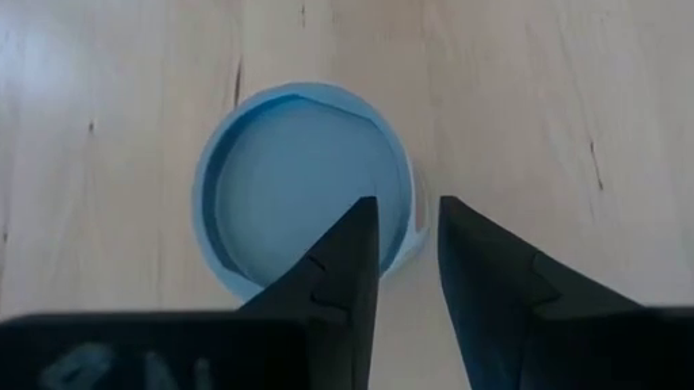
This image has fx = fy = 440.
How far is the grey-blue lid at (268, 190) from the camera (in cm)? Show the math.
Physical span ≈ 6.4 cm
Edges: (193, 206), (407, 163)
Apparent span = √((407 - 193)² + (206 - 163)²) = 218 px
Distance from the camera = focal length × physical span / apparent span = 440 × 6.4 / 218 = 12.9 cm
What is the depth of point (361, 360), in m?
0.069
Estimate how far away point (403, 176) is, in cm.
12.5
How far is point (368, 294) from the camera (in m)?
0.072
